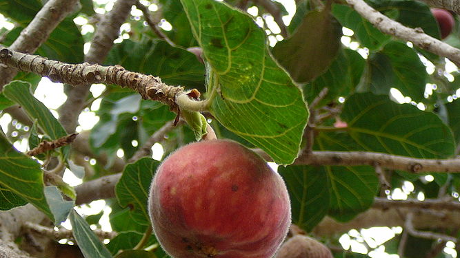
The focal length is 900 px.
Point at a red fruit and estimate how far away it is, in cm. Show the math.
Pixel: (218, 208)
Endpoints: (155, 175), (281, 242)
Span in pixels = sqrt((281 - 155)^2 + (242 - 175)^2) = 143 px
Physical span ≈ 4.3 cm
Distance = focal length * physical span / span in pixels = 900 * 4.3 / 143 = 27.1 cm
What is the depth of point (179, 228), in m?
0.27
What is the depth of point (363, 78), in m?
0.50
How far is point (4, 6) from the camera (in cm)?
40.4
